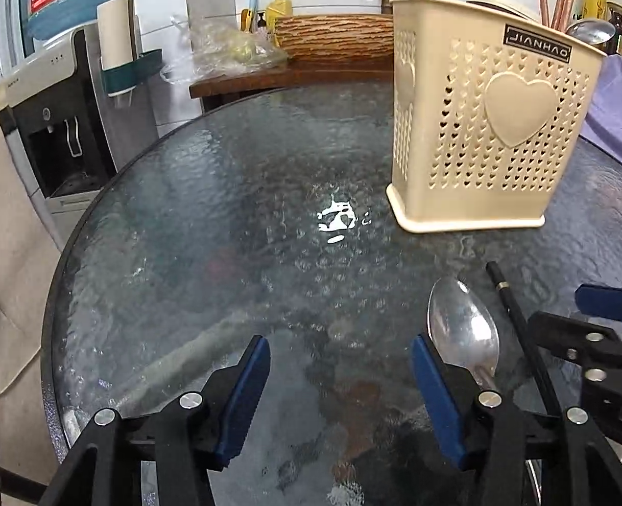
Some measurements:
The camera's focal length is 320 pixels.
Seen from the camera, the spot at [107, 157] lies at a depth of 63.6 centimeters.
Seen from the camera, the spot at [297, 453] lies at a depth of 11.8 centimeters.
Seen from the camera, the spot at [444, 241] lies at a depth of 20.8 centimeters.
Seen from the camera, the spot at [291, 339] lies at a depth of 16.3 centimeters.
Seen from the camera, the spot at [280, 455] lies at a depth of 11.8 centimeters.
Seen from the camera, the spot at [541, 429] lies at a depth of 5.6 centimeters.
